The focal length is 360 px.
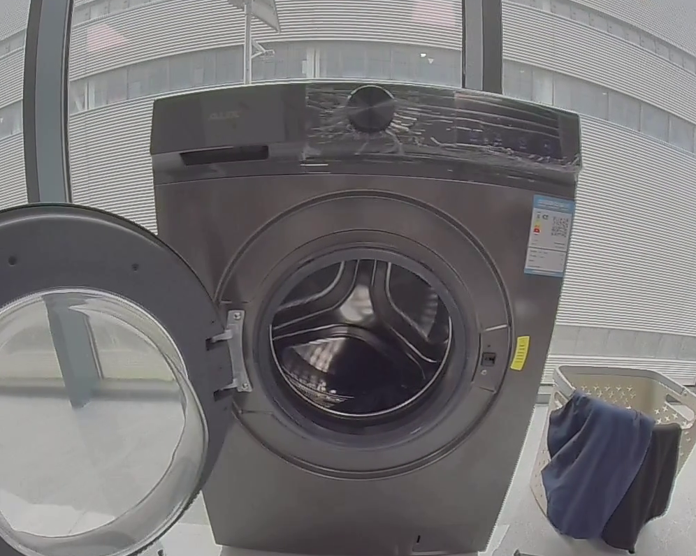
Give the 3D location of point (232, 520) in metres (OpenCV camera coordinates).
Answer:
(-0.228, 0.459, 0.575)

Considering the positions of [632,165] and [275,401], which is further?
[632,165]

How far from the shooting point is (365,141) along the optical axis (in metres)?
0.458

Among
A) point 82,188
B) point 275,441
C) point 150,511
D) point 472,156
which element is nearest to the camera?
point 150,511

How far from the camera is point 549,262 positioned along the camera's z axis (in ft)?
1.608

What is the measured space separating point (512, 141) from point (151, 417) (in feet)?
1.824

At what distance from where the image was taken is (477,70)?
1.063 meters

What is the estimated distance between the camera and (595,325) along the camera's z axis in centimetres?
135.1

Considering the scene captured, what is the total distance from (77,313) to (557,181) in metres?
0.598

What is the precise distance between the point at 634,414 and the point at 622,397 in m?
0.329

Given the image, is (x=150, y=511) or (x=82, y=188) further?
(x=82, y=188)

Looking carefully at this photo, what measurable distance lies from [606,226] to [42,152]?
2064 millimetres

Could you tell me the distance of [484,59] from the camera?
3.382ft

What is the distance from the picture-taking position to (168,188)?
475 millimetres

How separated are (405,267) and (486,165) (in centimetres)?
17.1

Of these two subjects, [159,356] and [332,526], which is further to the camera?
[332,526]

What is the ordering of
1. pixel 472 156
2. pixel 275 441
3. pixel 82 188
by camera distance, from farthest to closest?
pixel 82 188
pixel 275 441
pixel 472 156

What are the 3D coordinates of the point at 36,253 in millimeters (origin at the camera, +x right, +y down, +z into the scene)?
(-287, -41, 280)

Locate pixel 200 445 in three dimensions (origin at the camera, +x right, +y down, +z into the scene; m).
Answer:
(-0.162, 0.175, 0.346)

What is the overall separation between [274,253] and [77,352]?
27.5cm

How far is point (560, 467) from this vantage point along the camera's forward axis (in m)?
0.621

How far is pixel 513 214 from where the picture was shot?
1.571 ft

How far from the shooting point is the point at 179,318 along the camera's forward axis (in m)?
0.415
